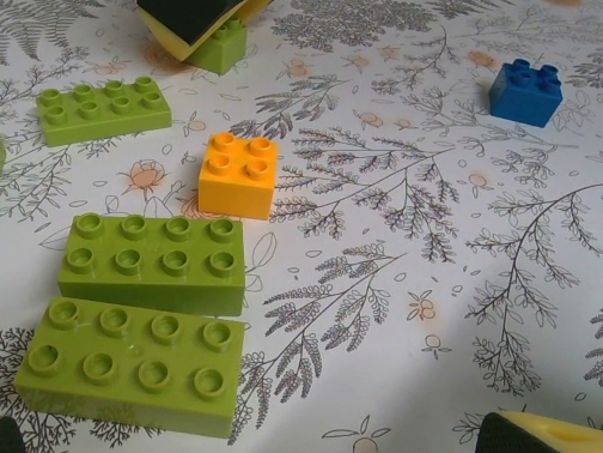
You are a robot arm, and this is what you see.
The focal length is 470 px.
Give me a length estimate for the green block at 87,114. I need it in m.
0.062 m
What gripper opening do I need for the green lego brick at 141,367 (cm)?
3.5 cm
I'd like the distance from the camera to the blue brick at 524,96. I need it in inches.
10.5 in
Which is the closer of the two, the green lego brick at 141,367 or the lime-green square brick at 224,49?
the green lego brick
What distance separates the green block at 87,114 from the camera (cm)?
22.6 cm
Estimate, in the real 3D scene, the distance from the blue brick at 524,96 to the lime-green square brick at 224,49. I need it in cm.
17.6 cm
